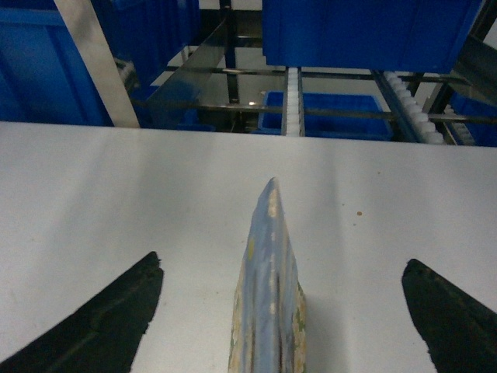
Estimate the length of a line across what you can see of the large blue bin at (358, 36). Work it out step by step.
Actual size ≈ 43.2 cm
Edges: (263, 36), (466, 36)
Apparent size = 466 - 263 = 203 px
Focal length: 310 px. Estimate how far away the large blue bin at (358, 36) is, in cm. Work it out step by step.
Depth = focal length * actual size / apparent size = 310 * 43.2 / 203 = 66.0 cm
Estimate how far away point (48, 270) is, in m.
0.290
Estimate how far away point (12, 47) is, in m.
0.416
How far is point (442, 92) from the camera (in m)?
1.015
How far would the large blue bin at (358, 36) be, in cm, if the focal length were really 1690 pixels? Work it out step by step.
Depth = focal length * actual size / apparent size = 1690 * 43.2 / 203 = 359.6 cm
